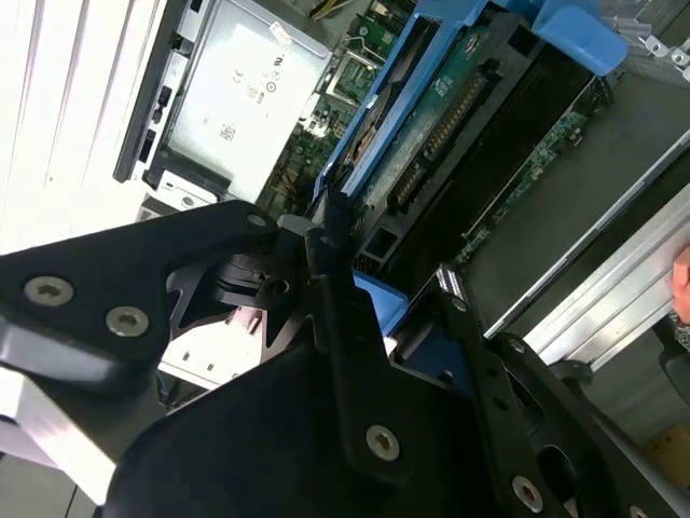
How far does the spot at pixel (209, 365) lie from the point of view of this shot? -> 25.9 inches
I want to know how far the spot at pixel (165, 298) is from the camera. -> 3.1 inches
Which sits closer to the camera, the spot at pixel (354, 299) or the spot at pixel (317, 30), in this frame? -> The spot at pixel (354, 299)
Is it the case that the spot at pixel (661, 233) is closer to the camera than the spot at pixel (17, 263)? -> Nope
How far away from the viewer does the spot at pixel (101, 221) sit? -> 21.0 inches
distance the spot at pixel (317, 30) and the spot at pixel (661, 233) -> 18.3 inches
